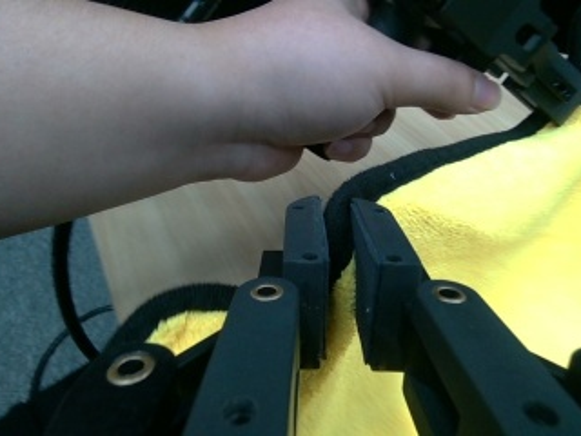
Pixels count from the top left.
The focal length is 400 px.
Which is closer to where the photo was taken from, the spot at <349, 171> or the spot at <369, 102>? the spot at <369, 102>
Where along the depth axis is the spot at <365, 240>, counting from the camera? 8.5 cm
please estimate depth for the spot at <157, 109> 13.1 cm
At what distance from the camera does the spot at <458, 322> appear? 6.2 cm
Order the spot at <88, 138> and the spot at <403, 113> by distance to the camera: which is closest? the spot at <88, 138>
